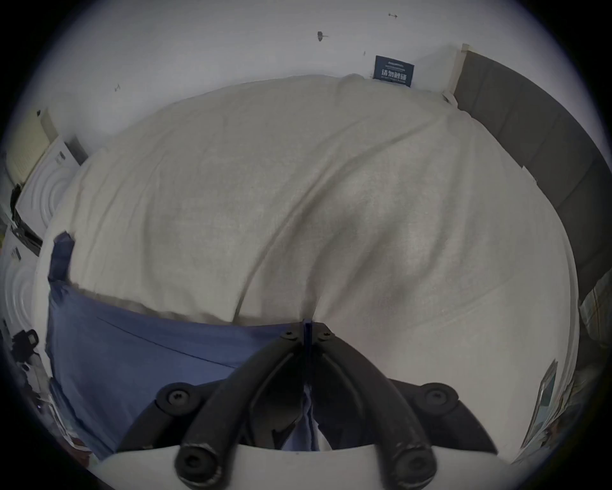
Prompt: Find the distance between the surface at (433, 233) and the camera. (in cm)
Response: 14.2 cm

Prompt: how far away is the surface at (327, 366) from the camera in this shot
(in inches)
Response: 2.7 in

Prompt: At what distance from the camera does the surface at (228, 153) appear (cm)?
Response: 21.0 cm

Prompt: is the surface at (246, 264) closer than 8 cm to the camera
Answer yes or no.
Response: no

